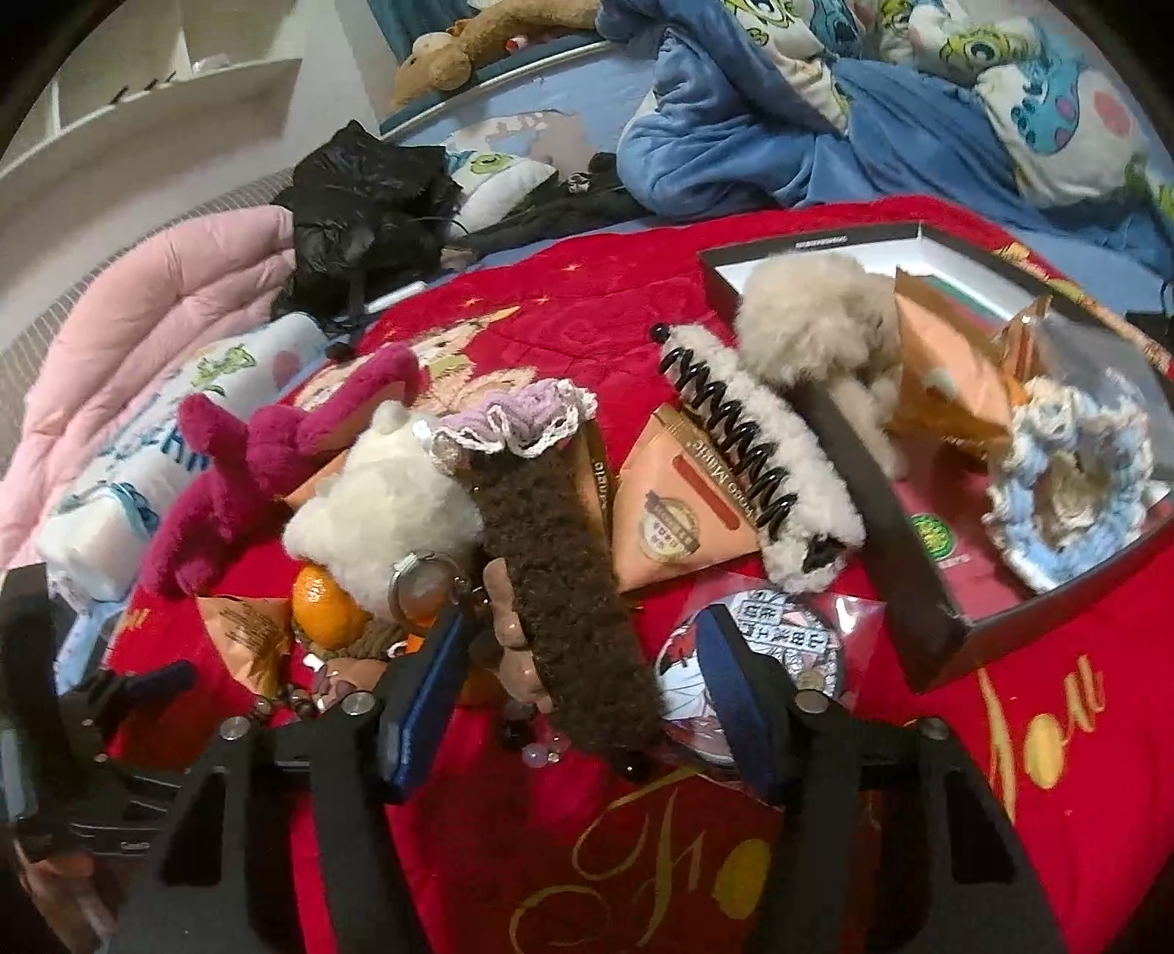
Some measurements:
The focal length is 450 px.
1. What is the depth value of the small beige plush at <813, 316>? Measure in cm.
13.0 cm.
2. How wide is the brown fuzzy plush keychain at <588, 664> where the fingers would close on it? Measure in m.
0.026 m.
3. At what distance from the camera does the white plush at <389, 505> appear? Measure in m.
0.115 m.
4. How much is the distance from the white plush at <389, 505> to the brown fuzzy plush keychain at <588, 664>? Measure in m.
0.067 m.
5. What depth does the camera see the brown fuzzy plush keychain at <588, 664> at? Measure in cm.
10.6 cm.
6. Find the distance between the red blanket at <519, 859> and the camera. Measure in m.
0.092 m.
